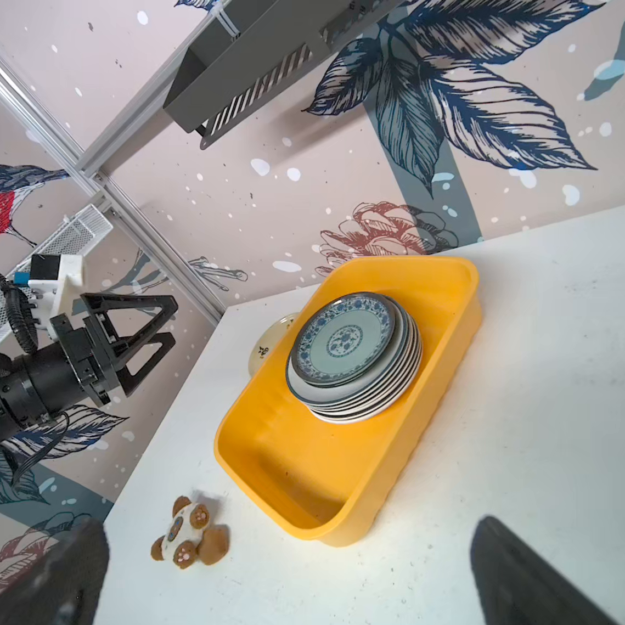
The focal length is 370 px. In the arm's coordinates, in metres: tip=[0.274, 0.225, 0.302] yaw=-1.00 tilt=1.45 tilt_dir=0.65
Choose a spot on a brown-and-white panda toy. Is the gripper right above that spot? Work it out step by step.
Brown-and-white panda toy: pixel (190, 533)
Spot straight below the gripper: below the picture
Offset right in the picture ~ -0.317 m
Offset up in the picture ~ 0.196 m
Picture right, in the arm's axes = (cos(yaw), sin(yaw)) = (cos(-1.00), sin(-1.00)) = (0.540, -0.841)
Picture up, in the arm's axes = (-sin(yaw), cos(yaw)) = (0.841, 0.540)
Move = offset right * picture right + offset up * picture up = -0.317 * (0.540, -0.841) + 0.196 * (0.841, 0.540) = (-0.006, 0.372) m
New position = tip + move = (0.274, 0.225) + (-0.006, 0.372) = (0.268, 0.597) m
Distance to move = sqrt((-0.006)**2 + 0.372**2) = 0.372 m
Lined up (within 0.02 m)? 0.372 >= 0.02, so no
